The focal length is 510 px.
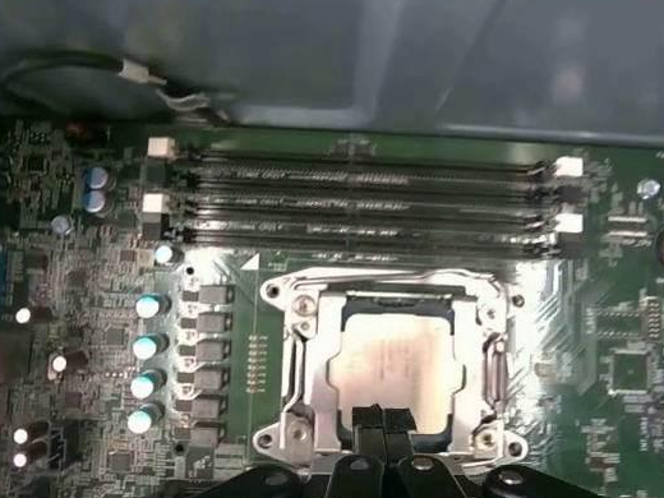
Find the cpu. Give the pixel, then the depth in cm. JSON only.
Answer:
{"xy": [392, 364], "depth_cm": 18.8}

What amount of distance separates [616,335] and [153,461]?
18.6 centimetres

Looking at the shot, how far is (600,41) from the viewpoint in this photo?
0.392ft

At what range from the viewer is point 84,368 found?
0.644ft

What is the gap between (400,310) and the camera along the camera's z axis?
19.1 cm

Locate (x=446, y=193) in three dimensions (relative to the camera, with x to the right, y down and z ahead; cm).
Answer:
(4.5, -2.2, 19.7)

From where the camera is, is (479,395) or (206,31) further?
(479,395)

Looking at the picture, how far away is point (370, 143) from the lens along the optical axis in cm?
19.9

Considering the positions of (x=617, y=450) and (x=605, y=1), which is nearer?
(x=605, y=1)

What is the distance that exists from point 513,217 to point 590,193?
0.114 ft

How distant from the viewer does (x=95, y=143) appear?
0.202m

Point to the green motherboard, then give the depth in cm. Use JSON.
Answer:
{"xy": [633, 372], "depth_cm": 19.5}

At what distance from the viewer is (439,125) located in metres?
0.193

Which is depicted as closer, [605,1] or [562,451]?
[605,1]

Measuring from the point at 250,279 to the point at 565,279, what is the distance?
12.4cm

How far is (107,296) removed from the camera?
198 millimetres

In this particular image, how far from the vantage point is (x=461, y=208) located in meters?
0.196

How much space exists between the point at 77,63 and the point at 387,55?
0.088 meters

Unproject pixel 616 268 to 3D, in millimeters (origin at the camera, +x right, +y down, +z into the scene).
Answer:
(114, 8, 197)
